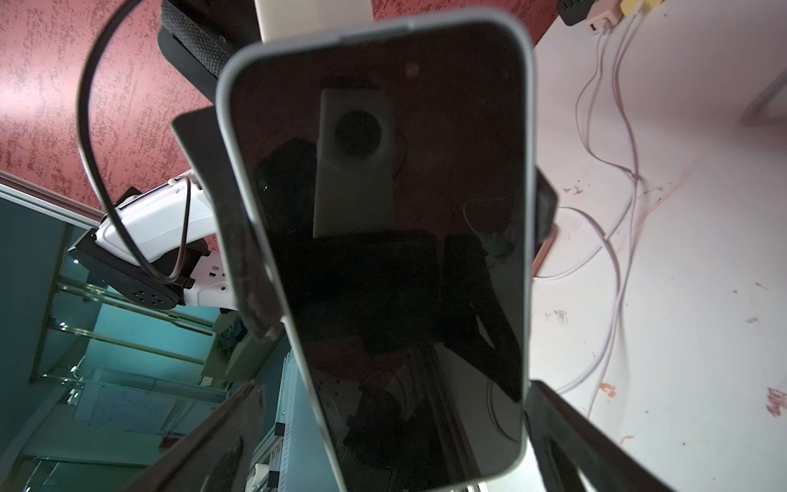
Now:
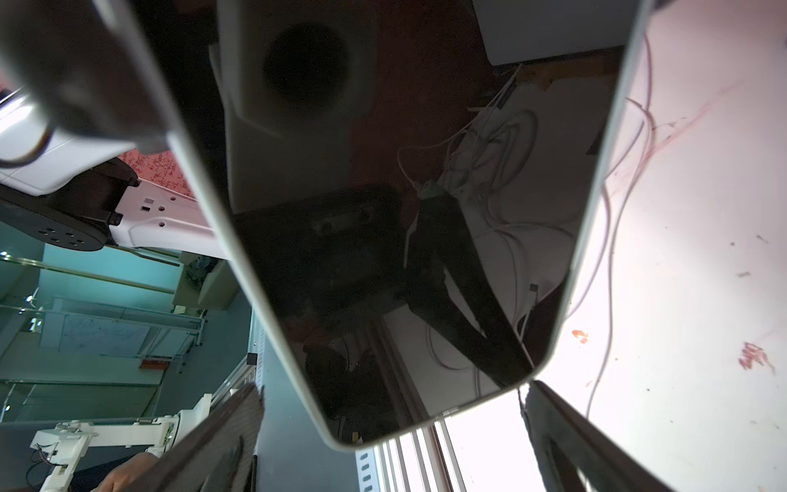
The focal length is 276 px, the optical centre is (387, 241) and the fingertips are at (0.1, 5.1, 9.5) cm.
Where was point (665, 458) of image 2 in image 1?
out of view
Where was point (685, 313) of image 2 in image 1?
[705, 361]
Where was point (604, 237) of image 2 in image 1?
[616, 290]
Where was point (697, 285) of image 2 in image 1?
[712, 332]
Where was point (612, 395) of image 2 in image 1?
[649, 450]
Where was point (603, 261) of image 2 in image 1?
[618, 313]
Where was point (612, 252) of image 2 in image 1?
[623, 304]
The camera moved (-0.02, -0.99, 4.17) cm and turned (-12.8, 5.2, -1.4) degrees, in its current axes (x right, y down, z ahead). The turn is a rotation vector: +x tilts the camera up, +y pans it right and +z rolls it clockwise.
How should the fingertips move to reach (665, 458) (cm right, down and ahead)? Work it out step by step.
Same point in image 1: out of view, so can't triangulate
Depth by eye ≈ 18.6 cm
Right of the camera ≈ 18.8 cm
Down from the camera ≈ 13.7 cm
From the fingertips = (right, down, depth) - fingertips = (18.8, 13.7, 18.6) - (0.1, 5.1, 9.5) = (18.7, 8.6, 9.1) cm
Between the fingers? no
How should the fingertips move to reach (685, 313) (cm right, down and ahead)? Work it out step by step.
Same point in image 1: (705, 361)
Lens distortion: small
Corrected for the turn = (705, 361) rotated by (12.8, -5.2, 1.4) degrees = (633, 292)
Parallax in x = 633 - 685 = -52 px
Pixels from centre = 633 - 387 = 246 px
Depth = (focal length × move right - pixels from centre × move ahead) / parallax = (276 × (-0.02) - 246 × 4.17) / (-52) = (-5.52 - 1025.82) / (-52) = -1031.34 / (-52) = 19.8 cm
Right of the camera ≈ 21.4 cm
Down from the camera ≈ 4.9 cm
From the fingertips = (right, down, depth) - fingertips = (21.4, 4.9, 19.8) - (0.1, 5.1, 9.5) = (21.3, -0.2, 10.3) cm
Between the fingers? no
